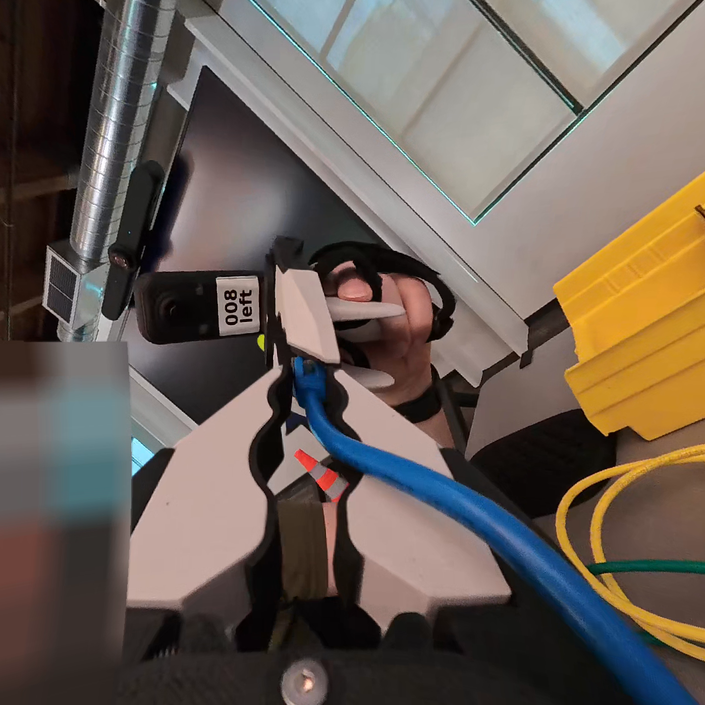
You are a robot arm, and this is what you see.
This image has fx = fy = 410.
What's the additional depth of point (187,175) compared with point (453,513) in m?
1.53 metres
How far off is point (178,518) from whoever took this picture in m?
0.07 metres
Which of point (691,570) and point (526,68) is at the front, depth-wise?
point (691,570)
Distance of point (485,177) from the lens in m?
2.70 metres
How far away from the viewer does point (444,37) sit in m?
2.49 metres
